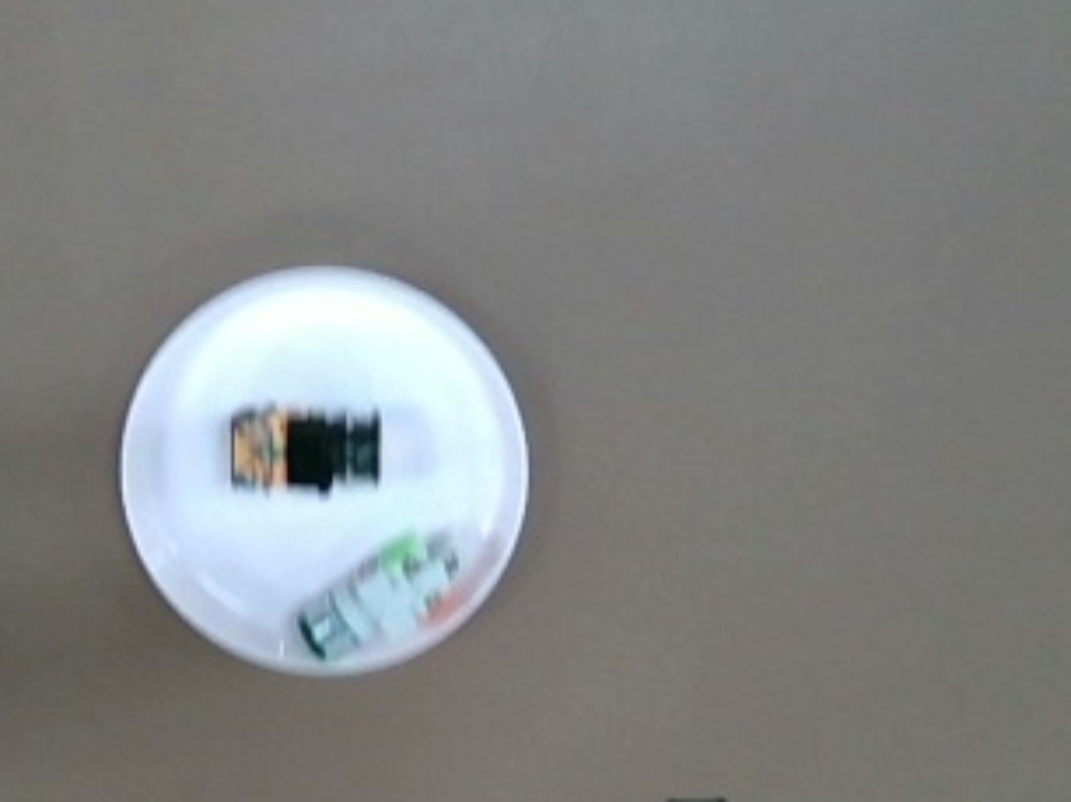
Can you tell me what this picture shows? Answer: It shows a blurry view from above of a round dish holding two small devices, set on a plain surface.
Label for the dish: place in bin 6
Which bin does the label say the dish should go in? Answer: Bin 6
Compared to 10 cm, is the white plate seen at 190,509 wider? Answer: yes
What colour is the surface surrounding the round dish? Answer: The surface is a greyish brown.
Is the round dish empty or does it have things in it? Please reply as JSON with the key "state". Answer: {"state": "has things in it"}
